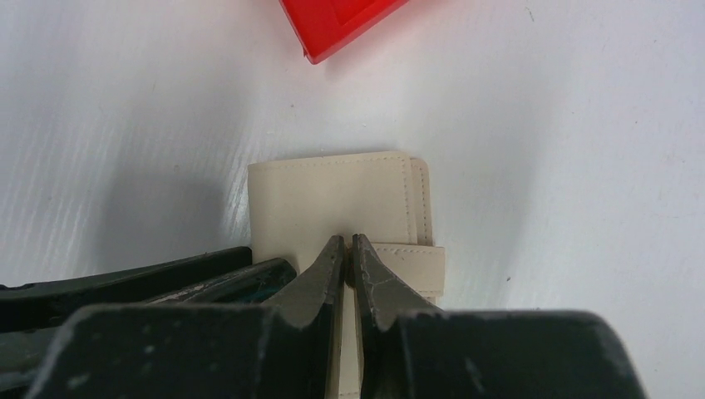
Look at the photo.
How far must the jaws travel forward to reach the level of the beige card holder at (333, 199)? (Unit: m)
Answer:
0.015 m
